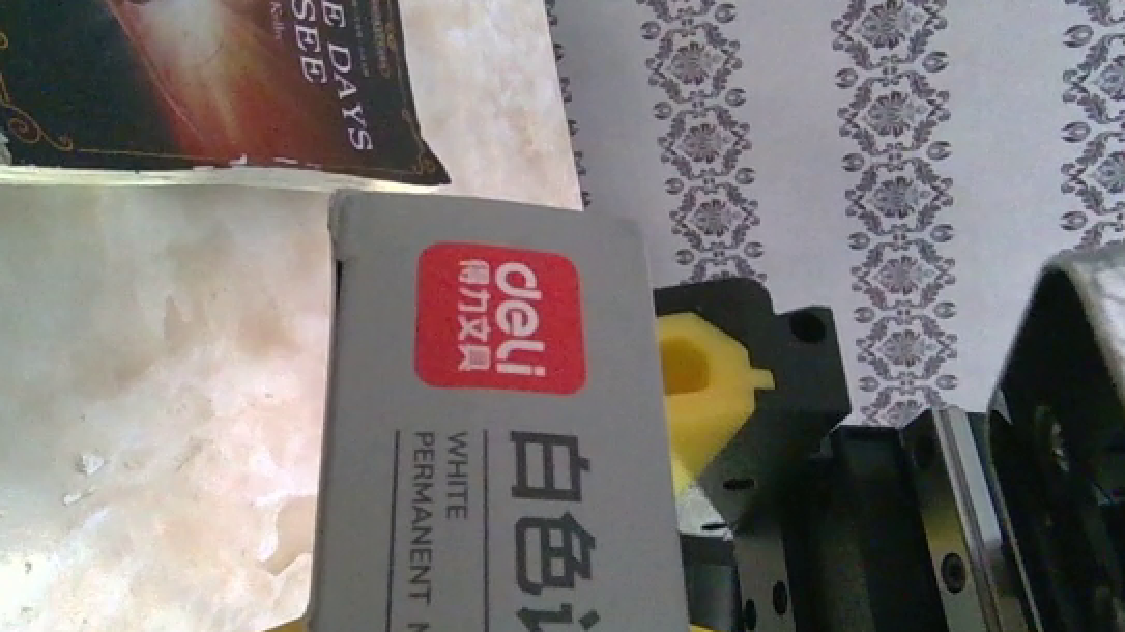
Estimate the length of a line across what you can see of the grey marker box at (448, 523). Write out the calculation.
Actual size ≈ 3.1 cm
Opposite edges: (318, 523), (674, 523)
Size in pixels = 674 − 318 = 356 px
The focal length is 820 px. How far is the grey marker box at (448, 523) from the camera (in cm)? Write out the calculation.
Distance from the camera = focal length × actual size / size in pixels = 820 × 3.1 / 356 = 7.1 cm
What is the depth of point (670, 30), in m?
0.604
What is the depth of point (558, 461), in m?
0.072
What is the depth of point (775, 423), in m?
0.132
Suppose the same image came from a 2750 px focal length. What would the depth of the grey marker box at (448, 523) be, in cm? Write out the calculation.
Distance from the camera = focal length × actual size / size in pixels = 2750 × 3.1 / 356 = 23.9 cm
